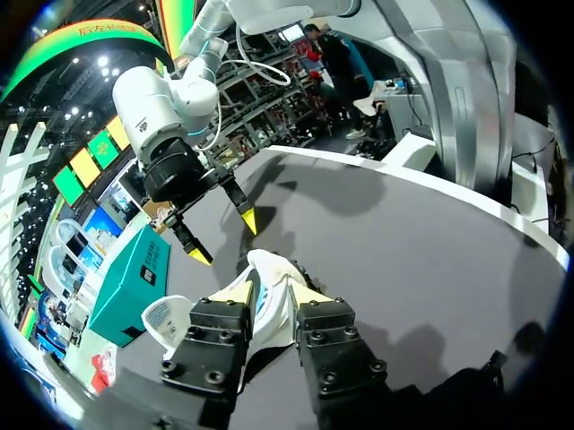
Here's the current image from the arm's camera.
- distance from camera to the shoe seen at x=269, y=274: 0.179 metres
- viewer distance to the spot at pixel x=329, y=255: 0.288 metres
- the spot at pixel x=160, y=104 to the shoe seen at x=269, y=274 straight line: 0.286 metres
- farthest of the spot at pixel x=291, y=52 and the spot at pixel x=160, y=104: The spot at pixel x=291, y=52
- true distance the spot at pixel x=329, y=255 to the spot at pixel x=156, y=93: 0.383 metres
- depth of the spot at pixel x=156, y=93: 0.206 metres
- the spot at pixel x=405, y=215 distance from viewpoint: 0.258 metres
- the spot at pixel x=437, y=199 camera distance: 0.238 metres
